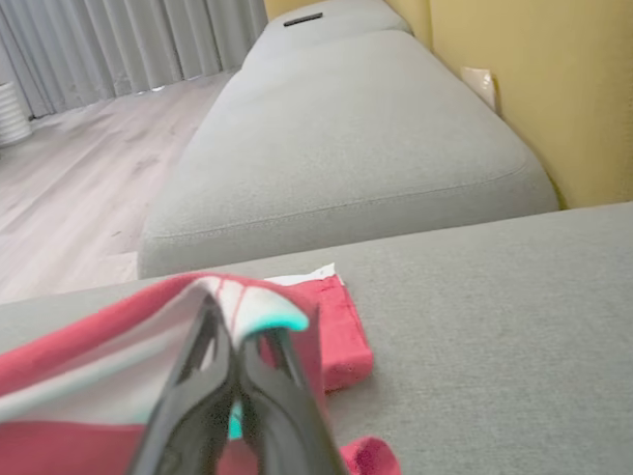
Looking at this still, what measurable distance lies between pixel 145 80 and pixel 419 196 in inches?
143.21

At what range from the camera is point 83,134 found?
2.972m

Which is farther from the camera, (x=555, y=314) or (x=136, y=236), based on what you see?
(x=136, y=236)

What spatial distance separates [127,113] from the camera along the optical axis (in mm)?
3222

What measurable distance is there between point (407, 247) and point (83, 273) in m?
1.171

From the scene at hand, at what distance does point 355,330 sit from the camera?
347 millimetres

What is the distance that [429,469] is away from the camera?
26.6 centimetres

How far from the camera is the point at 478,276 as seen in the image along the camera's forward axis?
41.0 centimetres

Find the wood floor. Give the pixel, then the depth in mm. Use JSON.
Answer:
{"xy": [35, 200], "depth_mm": 2058}

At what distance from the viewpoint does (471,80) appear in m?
1.012

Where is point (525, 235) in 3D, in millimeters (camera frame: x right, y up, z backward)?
(171, 0, -455)

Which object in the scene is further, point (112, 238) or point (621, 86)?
point (112, 238)

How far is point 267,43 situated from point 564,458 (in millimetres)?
1774

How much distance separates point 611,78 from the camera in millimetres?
570

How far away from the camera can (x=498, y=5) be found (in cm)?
87.6

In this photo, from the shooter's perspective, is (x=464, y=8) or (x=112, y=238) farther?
(x=112, y=238)

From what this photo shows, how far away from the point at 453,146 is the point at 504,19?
284 mm

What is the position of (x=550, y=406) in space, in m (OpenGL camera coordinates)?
(0.124, -0.091, -0.292)
